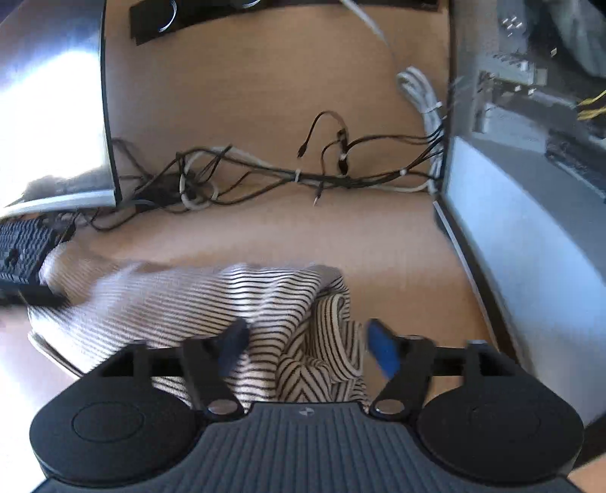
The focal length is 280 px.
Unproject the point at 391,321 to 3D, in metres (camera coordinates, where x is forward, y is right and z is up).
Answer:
(0.225, 0.071, -0.054)

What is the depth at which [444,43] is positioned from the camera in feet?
0.884

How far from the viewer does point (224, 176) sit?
0.409 metres

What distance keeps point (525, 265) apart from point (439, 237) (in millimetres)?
177

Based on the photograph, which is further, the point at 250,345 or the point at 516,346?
the point at 516,346

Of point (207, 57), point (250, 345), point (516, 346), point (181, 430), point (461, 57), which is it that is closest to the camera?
point (181, 430)

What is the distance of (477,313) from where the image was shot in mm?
218

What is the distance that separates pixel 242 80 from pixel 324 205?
0.221m

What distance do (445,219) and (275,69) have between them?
30.3 cm

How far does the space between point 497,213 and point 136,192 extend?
48.2 cm

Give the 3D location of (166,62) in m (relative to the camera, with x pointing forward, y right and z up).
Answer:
(0.324, -0.221, 0.306)

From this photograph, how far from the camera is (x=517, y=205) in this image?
15.8cm

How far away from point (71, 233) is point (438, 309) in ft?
1.642

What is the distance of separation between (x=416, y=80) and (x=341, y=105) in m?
0.112

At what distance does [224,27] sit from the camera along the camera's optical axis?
29.2cm

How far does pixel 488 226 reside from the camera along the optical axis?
21.0 cm

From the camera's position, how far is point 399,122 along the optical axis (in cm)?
34.9

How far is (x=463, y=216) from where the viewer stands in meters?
0.272

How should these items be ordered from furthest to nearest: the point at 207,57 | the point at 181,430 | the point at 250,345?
the point at 207,57 → the point at 250,345 → the point at 181,430

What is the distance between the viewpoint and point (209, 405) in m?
0.056

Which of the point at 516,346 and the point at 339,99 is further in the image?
the point at 339,99

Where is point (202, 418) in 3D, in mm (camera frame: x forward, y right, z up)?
(52, -23, -36)

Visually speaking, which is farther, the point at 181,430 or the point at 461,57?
the point at 461,57
